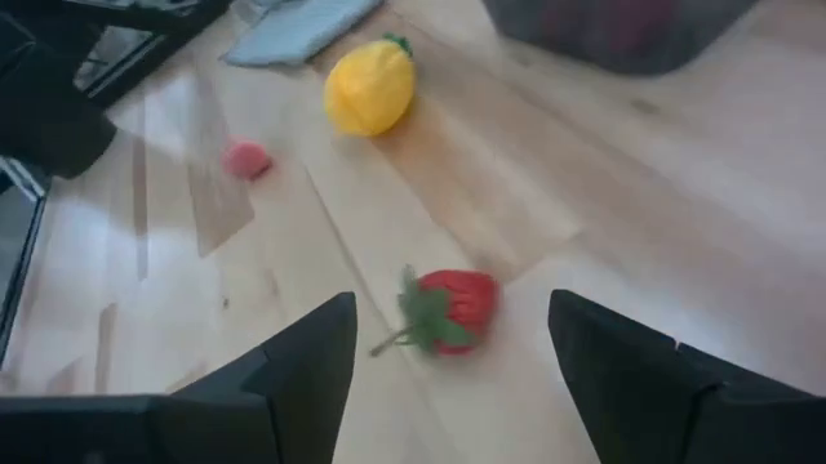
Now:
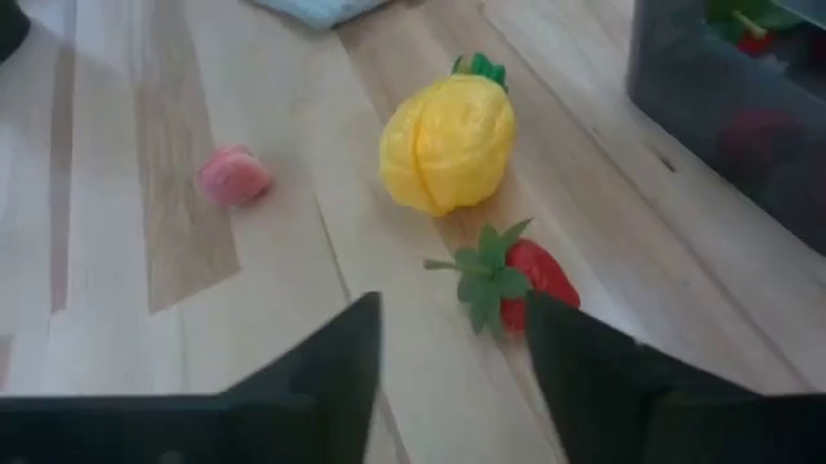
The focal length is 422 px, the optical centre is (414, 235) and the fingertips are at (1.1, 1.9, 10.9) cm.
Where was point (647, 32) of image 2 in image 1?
out of view
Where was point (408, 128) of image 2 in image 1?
[333, 75]
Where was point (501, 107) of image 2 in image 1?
[394, 52]
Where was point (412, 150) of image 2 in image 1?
[336, 85]
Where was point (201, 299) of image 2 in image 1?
[231, 243]
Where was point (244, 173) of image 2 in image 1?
[250, 151]
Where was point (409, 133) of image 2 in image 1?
[334, 77]
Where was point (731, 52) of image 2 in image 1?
out of view
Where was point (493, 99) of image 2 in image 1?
[387, 47]
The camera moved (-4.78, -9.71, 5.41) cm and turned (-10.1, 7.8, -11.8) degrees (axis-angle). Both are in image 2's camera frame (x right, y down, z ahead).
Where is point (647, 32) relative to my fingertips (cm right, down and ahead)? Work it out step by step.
In image 1: out of view, so can't triangulate
Depth by eye ≈ 15.1 cm
Right of the camera = (x - centre x) × depth / focal length = (647 - 414) × 15.1 / 422 = 8.3 cm
Down from the camera = (y - centre y) × depth / focal length = (32 - 235) × 15.1 / 422 = -7.3 cm
Offset = (right, down, depth) - fingertips = (8.3, -7.3, 15.1) - (1.1, 1.9, 10.9) = (7.2, -9.2, 4.2) cm
If I closed now, would that point be between the fingertips? no
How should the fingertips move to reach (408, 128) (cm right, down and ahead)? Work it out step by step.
In image 1: (333, 75)
Lens distortion: small
With the camera's turn undone = (333, 75) rotated by (10.1, -7.8, 11.8) degrees = (309, -46)
Disparity in y = -46 - 128 = -174 px
Pixels from centre = -46 - 235 = -281 px
Depth = (focal length × move down - pixels from centre × move ahead) / disparity = (422 × (-9.71) - (-281) × 5.41) / (-174) = (-4097.62 - (-1520.21)) / (-174) = -2577.41 / (-174) = 14.8 cm
Right of the camera = (x - centre x) × depth / focal length = (408 - 414) × 14.8 / 422 = -0.2 cm
Down from the camera = (y - centre y) × depth / focal length = (128 - 235) × 14.8 / 422 = -3.8 cm
Offset = (right, down, depth) - fingertips = (-0.2, -3.8, 14.8) - (1.1, 1.9, 10.9) = (-1.3, -5.7, 3.9) cm
If I closed now, would that point be between the fingertips? no
